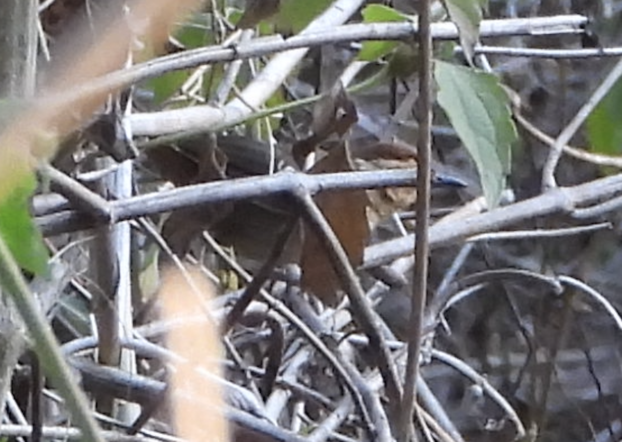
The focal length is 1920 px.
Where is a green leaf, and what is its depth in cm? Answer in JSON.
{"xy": [479, 122], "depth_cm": 81.6}
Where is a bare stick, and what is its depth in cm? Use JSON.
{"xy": [353, 292], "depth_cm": 87.0}
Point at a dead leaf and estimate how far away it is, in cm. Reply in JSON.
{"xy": [342, 227], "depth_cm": 94.6}
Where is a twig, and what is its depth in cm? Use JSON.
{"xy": [316, 41], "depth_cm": 91.8}
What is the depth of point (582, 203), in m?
1.19
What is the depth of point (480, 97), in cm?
82.3
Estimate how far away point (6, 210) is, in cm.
65.7
